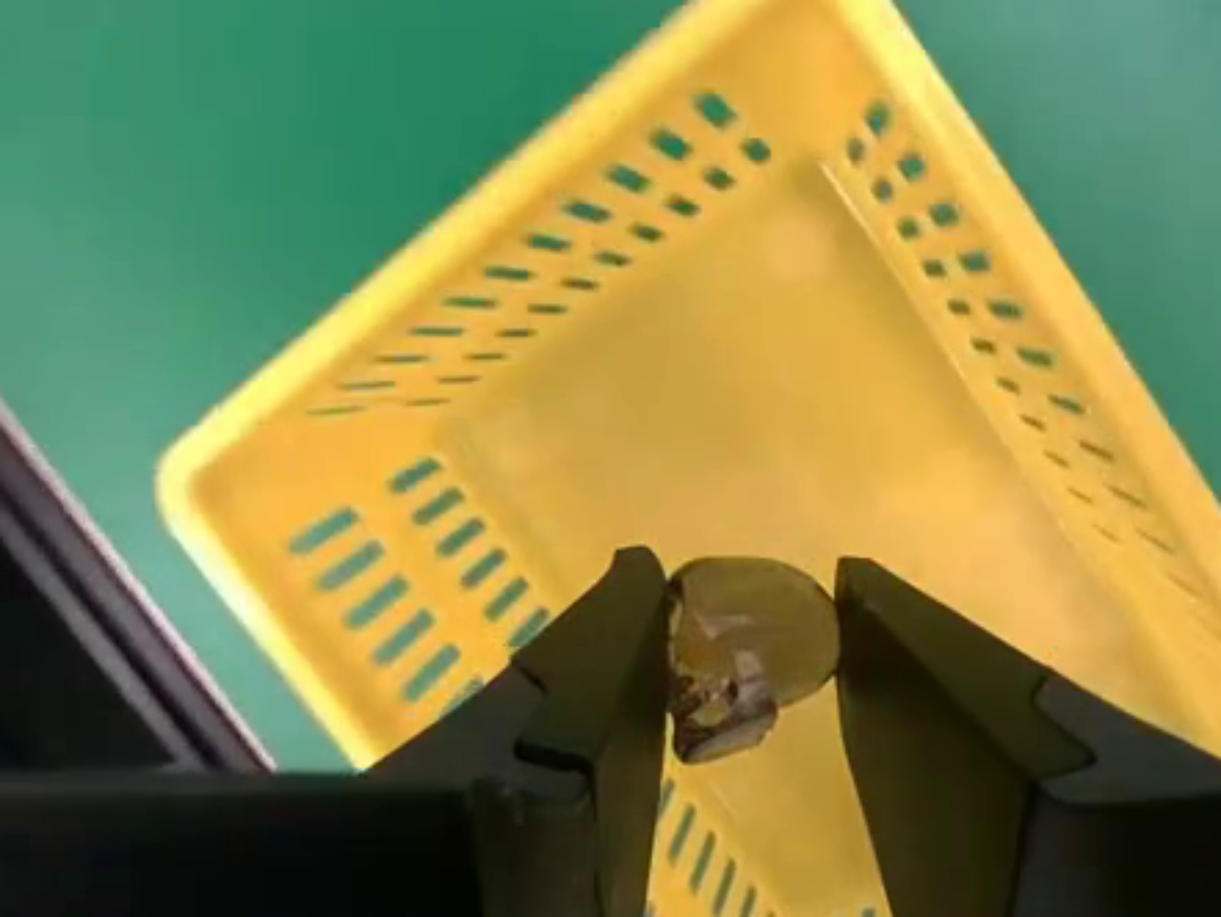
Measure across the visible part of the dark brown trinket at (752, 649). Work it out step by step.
Actual size ≈ 2.0 cm
Edge pixels: (752, 559), (752, 747)
Size in pixels = 747 − 559 = 188 px
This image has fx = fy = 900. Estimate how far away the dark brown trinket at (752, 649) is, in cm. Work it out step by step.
Distance from the camera = focal length × actual size ÷ size in pixels = 900 × 2.0 ÷ 188 = 9.6 cm
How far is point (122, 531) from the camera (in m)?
0.21
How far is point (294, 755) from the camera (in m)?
0.21
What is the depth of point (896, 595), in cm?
9.1
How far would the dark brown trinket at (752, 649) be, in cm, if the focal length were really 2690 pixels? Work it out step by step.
Distance from the camera = focal length × actual size ÷ size in pixels = 2690 × 2.0 ÷ 188 = 28.6 cm
